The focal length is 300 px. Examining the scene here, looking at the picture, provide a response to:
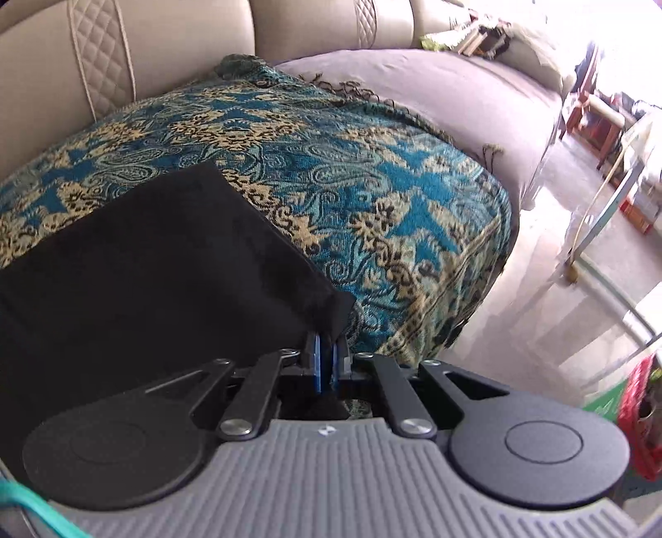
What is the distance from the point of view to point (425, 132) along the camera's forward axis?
0.371m

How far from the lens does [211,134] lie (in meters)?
0.264

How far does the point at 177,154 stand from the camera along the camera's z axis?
23.6 cm

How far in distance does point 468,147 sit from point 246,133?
31.9 centimetres

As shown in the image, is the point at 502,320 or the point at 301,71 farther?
the point at 502,320

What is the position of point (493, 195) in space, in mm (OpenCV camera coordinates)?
(189, -77, 312)

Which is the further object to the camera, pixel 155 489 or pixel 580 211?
pixel 580 211

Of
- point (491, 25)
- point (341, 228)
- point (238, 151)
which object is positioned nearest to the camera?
point (341, 228)

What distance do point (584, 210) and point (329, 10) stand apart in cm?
193.7

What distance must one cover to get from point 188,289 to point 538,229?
1570 mm

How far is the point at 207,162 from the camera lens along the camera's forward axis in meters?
0.231

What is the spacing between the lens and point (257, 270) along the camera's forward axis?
0.571 feet

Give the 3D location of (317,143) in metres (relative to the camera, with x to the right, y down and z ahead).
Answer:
(-0.010, -0.114, 0.280)

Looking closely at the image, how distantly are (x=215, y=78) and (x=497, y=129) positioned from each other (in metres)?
0.496

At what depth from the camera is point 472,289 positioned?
0.880ft

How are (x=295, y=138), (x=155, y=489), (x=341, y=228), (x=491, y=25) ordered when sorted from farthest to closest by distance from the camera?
(x=491, y=25) → (x=295, y=138) → (x=341, y=228) → (x=155, y=489)

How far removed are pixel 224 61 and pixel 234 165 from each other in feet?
1.210

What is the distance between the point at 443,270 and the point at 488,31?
63.95 inches

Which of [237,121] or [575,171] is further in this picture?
[575,171]

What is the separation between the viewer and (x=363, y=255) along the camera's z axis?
210mm

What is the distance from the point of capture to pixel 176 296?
0.496 feet

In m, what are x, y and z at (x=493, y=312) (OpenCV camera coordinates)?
(0.544, 0.163, 0.909)

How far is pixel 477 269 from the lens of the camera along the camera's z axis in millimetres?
264
